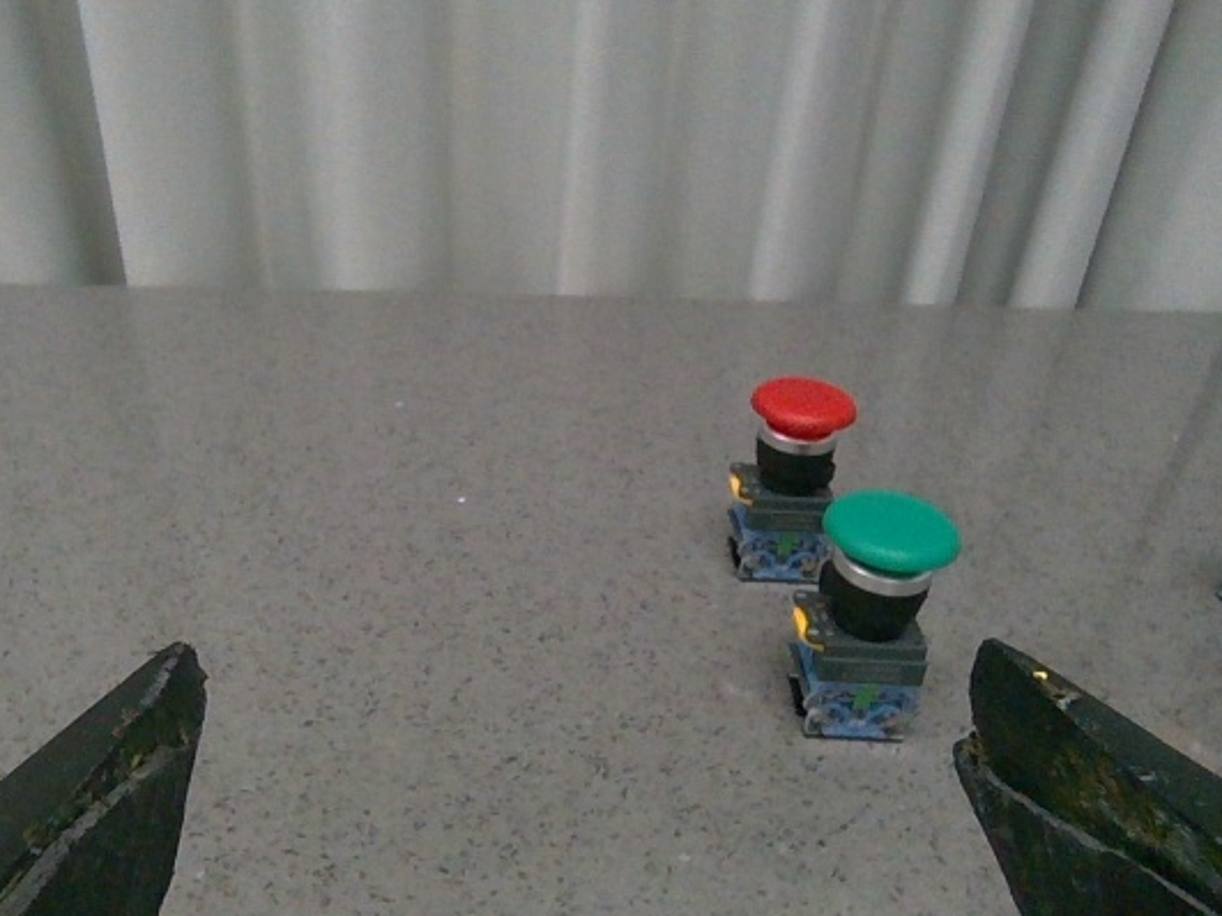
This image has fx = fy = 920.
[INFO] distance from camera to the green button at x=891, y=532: 257 millimetres.
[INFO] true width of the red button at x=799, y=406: 35 millimetres.
